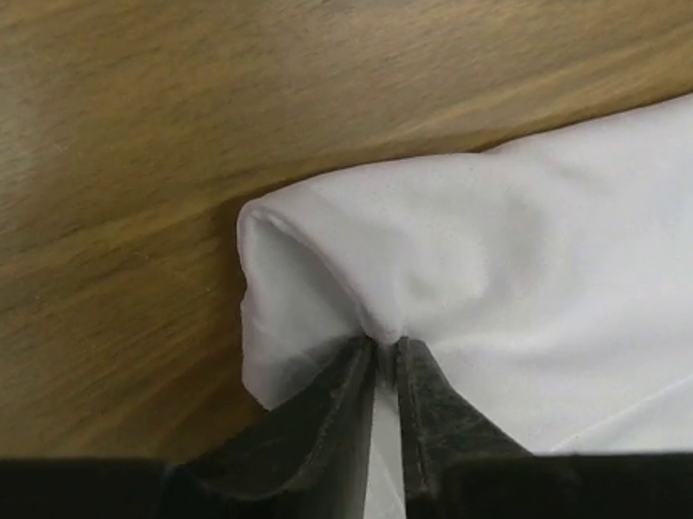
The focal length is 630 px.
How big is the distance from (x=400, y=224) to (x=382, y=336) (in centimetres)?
2.6

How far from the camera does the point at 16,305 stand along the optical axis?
4.97 inches

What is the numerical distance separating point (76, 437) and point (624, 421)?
0.146m

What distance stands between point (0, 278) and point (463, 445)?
3.67 inches

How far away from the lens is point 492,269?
0.493 ft

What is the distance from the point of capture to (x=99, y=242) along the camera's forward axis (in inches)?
5.03

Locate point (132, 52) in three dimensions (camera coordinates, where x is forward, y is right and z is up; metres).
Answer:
(0.121, -0.039, 0.038)

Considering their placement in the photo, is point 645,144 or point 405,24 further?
point 645,144

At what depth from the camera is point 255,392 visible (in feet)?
0.469

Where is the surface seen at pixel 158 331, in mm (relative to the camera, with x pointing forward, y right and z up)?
(136, -39, -15)

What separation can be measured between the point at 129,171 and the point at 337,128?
42 millimetres

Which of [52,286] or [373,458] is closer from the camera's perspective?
[52,286]

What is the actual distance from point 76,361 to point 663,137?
0.489 ft

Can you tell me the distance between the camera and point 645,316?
169 mm

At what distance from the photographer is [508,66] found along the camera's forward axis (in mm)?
145

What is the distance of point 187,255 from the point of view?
0.134m

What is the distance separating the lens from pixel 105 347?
134 mm

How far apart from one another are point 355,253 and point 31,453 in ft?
0.257

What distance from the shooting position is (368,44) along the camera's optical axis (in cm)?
13.4

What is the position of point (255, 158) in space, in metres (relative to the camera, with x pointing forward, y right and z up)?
(0.133, -0.018, 0.021)

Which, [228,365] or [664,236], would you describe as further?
[664,236]
